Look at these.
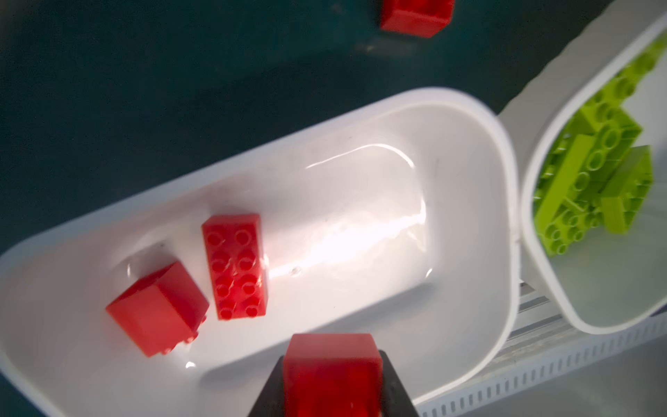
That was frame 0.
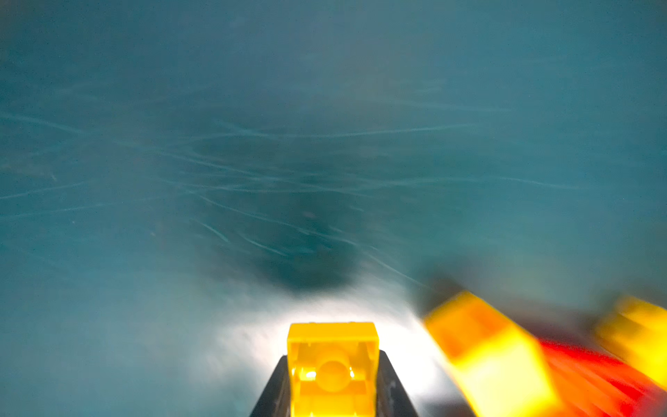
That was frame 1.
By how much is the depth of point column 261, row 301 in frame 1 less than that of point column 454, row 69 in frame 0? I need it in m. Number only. 0.030
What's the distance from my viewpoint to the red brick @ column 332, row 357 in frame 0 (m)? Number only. 0.073
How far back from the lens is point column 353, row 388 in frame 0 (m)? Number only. 0.073
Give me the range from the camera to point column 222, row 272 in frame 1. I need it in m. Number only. 0.115
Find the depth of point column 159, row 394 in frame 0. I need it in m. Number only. 0.159
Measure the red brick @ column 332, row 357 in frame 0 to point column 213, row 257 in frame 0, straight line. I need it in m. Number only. 0.102
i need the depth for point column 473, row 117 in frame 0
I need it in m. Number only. 0.096
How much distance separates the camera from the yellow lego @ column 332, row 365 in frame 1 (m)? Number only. 0.084
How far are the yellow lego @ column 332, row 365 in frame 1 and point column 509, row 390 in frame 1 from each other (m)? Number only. 0.084
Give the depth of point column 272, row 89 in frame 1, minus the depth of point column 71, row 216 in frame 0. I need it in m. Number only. -0.044
